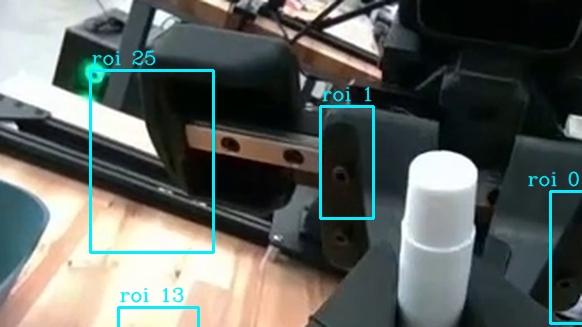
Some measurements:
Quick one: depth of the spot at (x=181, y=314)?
Approx. 49.7cm.
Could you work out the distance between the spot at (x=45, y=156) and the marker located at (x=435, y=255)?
Approx. 59.3cm.
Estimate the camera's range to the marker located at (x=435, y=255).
Approx. 7.6cm.
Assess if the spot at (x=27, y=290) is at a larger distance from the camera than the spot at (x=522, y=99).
Yes.
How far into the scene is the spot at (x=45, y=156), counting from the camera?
Approx. 60.9cm.
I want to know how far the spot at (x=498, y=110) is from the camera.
Approx. 15.2cm.
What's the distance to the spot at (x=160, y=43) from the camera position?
Approx. 17.3cm.
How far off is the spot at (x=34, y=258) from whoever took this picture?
Approx. 49.5cm.
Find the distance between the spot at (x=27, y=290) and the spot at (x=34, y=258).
Approx. 3.8cm.
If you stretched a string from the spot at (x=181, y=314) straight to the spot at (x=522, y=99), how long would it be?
Approx. 40.6cm.
